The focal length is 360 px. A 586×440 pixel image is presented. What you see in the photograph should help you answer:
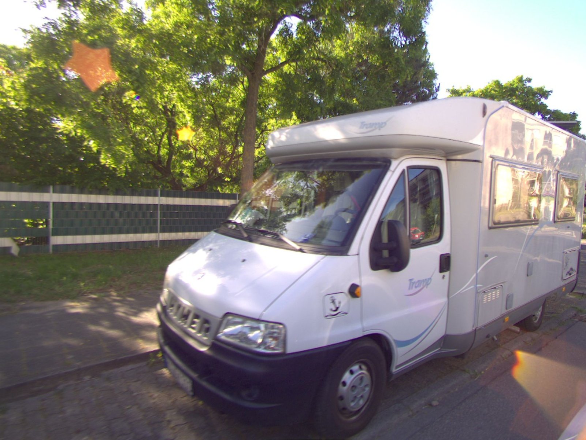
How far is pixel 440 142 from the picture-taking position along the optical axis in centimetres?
277

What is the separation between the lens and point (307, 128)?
3426 mm

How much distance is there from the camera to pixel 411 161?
9.35ft

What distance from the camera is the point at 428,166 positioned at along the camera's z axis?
3.05m

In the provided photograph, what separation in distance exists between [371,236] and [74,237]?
9.15m

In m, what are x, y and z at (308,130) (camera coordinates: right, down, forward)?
(0.15, -0.81, 3.41)

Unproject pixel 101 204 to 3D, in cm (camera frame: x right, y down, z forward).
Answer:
(-494, -39, 971)

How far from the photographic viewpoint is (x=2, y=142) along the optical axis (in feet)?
29.6

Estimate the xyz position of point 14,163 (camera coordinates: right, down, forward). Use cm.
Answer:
(-657, -129, 897)

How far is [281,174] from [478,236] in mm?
2057

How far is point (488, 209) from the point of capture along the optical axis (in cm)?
321

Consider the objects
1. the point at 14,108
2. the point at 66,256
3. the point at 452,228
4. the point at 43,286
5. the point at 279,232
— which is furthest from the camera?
the point at 14,108

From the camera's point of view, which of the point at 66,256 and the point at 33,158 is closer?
the point at 66,256

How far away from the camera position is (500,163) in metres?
3.33

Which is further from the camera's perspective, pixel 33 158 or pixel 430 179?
pixel 33 158

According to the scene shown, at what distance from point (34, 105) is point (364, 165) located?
5.64 metres

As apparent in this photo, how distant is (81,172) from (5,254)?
253 cm

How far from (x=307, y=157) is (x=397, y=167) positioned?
1044 mm

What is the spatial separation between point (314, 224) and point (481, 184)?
155 cm

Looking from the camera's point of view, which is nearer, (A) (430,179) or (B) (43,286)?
(A) (430,179)

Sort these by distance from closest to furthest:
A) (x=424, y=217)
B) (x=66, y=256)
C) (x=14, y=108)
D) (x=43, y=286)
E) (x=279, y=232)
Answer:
1. (x=279, y=232)
2. (x=424, y=217)
3. (x=43, y=286)
4. (x=66, y=256)
5. (x=14, y=108)

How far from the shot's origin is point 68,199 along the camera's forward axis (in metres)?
9.28

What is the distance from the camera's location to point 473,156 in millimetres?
3059
